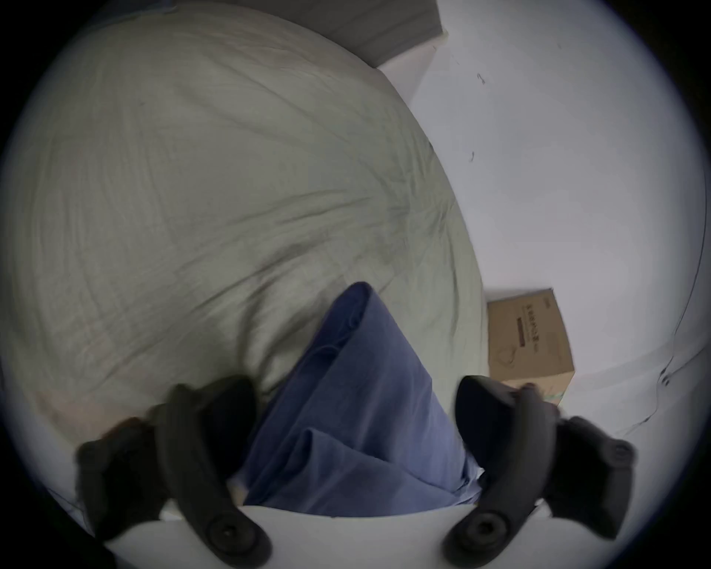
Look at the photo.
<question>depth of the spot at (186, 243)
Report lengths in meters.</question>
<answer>It's 0.067 meters away.</answer>
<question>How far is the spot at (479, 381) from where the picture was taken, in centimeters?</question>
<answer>Somewhere near 7.6 centimeters.</answer>
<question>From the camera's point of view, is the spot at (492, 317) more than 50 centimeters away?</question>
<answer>Yes.</answer>
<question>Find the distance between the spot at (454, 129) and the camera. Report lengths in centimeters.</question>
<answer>I'd estimate 72.3 centimeters.</answer>
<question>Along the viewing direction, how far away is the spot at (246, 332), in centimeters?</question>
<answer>8.4 centimeters from the camera.</answer>
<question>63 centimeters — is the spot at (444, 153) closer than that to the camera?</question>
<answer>No.</answer>
